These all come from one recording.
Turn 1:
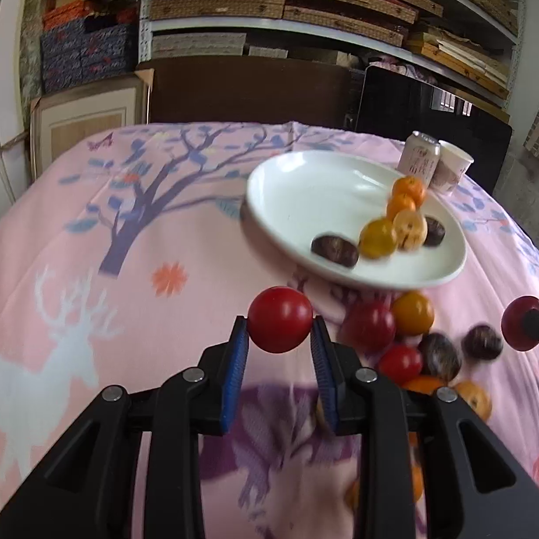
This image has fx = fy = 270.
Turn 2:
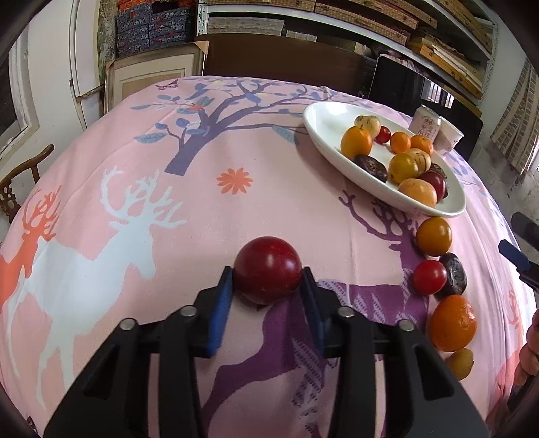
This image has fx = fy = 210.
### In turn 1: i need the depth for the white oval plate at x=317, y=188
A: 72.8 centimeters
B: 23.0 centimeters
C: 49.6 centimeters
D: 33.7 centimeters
D

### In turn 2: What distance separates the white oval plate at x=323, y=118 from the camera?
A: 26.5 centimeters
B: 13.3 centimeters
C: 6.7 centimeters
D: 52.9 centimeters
A

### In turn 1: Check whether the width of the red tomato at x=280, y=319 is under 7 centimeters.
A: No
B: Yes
B

